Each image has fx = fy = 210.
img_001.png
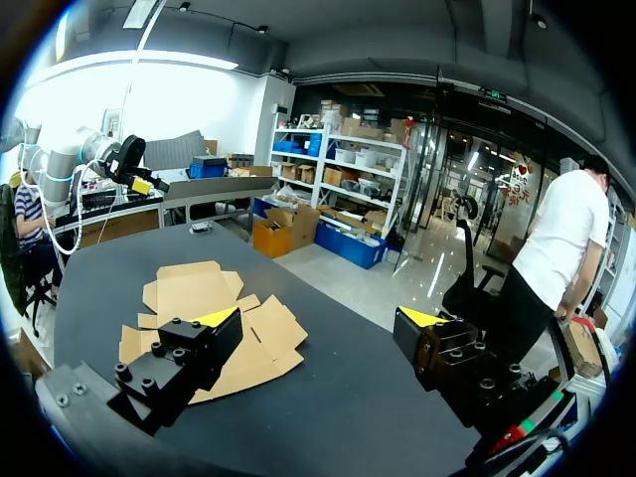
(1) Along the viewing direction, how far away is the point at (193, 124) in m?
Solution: Maybe 2.50 m.
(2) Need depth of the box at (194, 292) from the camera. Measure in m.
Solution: Its depth is about 0.42 m.
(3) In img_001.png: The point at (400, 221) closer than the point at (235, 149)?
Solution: Yes
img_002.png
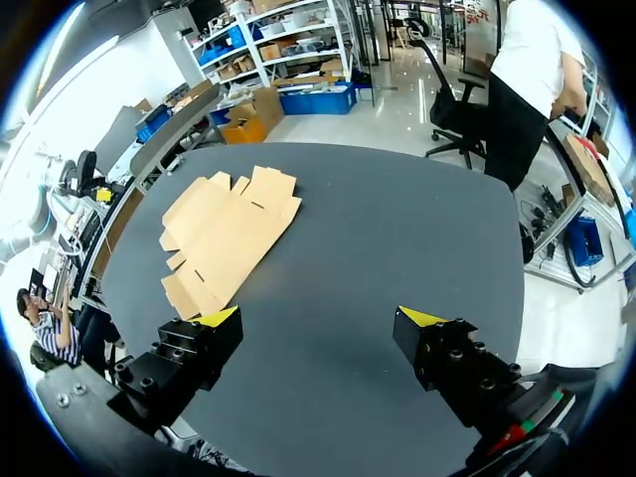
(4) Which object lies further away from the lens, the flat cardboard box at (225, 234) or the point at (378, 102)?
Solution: The point at (378, 102) is deeper.
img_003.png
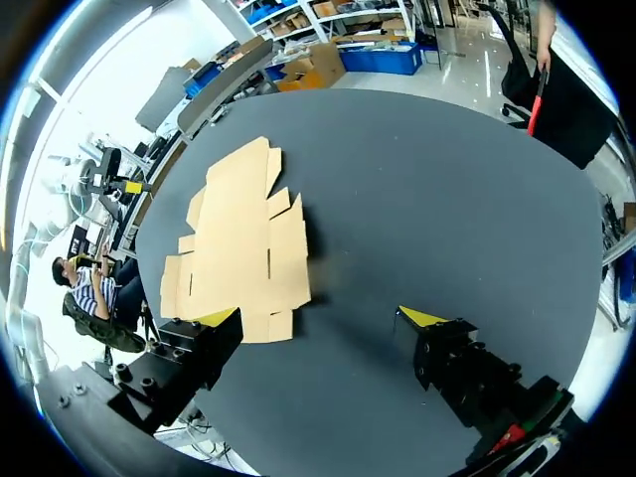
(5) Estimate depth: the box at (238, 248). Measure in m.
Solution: 0.32 m or so.
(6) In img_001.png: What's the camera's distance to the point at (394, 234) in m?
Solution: It's about 2.44 m away.
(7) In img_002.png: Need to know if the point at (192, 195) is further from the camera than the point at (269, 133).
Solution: No
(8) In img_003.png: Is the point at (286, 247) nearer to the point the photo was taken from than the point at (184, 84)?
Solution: Yes
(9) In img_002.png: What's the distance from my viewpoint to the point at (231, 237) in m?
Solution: Depth: 0.40 m.
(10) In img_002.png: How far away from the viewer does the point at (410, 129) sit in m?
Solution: Close to 1.61 m.
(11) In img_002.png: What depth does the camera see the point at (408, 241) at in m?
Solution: I'd say 0.32 m.
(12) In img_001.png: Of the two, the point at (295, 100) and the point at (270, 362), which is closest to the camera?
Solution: The point at (270, 362) is closest.
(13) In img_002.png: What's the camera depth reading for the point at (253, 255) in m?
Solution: About 0.36 m from the camera.
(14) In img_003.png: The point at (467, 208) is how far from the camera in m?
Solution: The depth is 0.20 m.
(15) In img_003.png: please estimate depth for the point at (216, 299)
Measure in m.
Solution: Approximately 0.30 m.
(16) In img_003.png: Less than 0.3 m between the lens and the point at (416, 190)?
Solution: Yes
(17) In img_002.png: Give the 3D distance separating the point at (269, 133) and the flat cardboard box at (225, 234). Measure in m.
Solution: I'd say 2.05 m.
